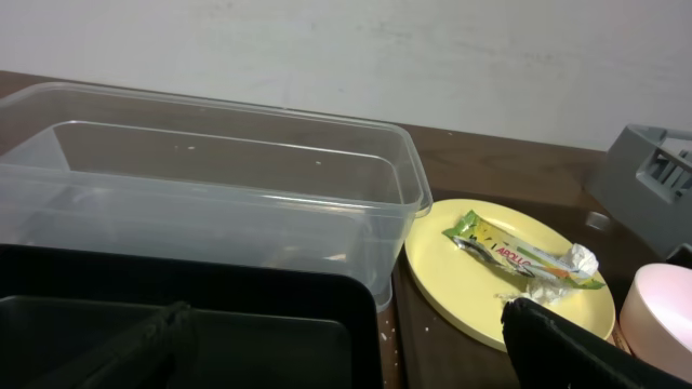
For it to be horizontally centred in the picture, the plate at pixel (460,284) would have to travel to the left.
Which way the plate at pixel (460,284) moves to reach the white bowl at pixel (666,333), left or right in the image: right.
